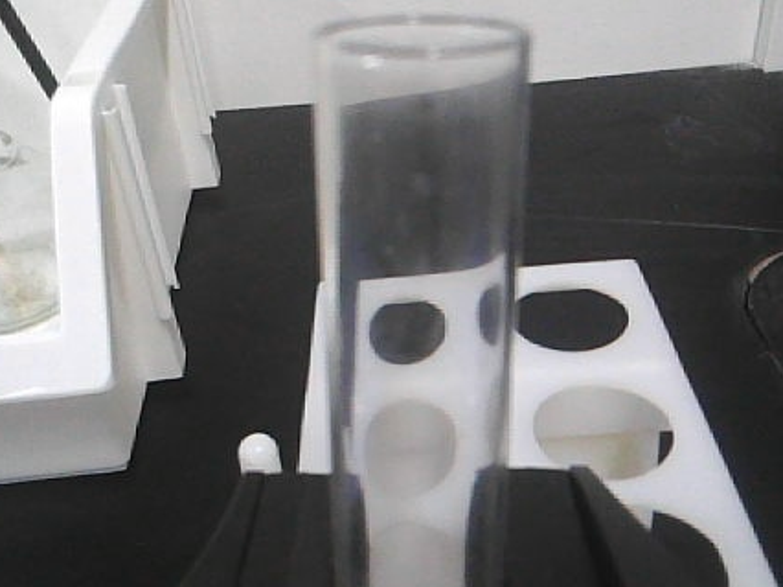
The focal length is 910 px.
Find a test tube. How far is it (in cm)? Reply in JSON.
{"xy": [421, 96], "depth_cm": 7.7}
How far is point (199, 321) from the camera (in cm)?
35.4
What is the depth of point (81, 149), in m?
0.25
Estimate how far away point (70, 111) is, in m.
0.25
